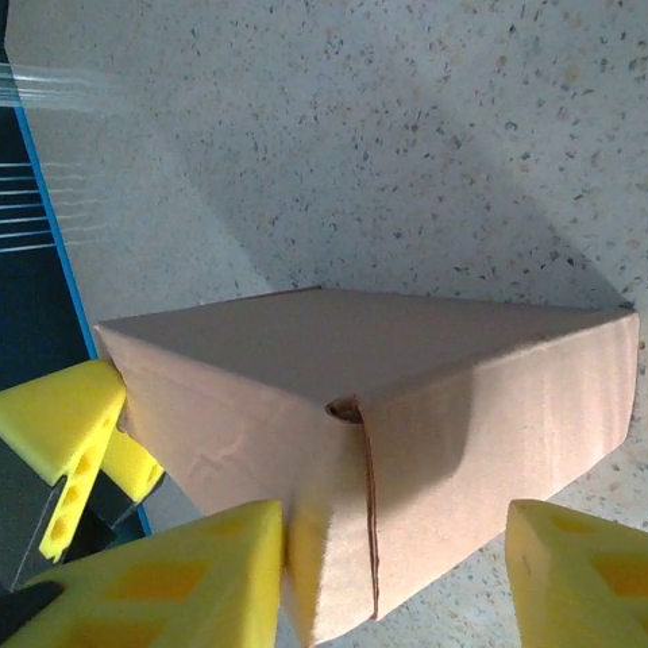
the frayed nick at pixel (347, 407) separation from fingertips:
0.025 m
